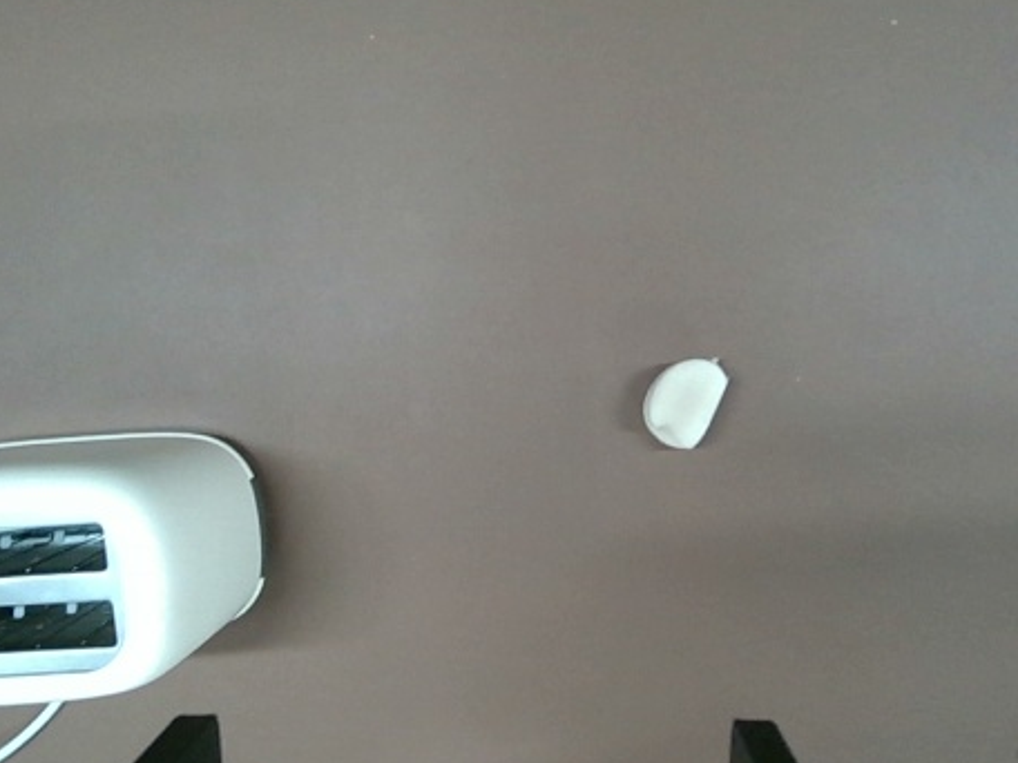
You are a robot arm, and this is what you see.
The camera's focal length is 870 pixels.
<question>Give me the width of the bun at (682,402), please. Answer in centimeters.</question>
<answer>About 4.8 centimeters.</answer>
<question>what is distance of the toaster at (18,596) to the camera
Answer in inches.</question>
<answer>About 19.2 inches.</answer>
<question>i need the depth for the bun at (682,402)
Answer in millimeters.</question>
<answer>About 585 millimeters.</answer>
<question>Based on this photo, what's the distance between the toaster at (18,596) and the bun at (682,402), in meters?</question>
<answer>About 0.421 meters.</answer>
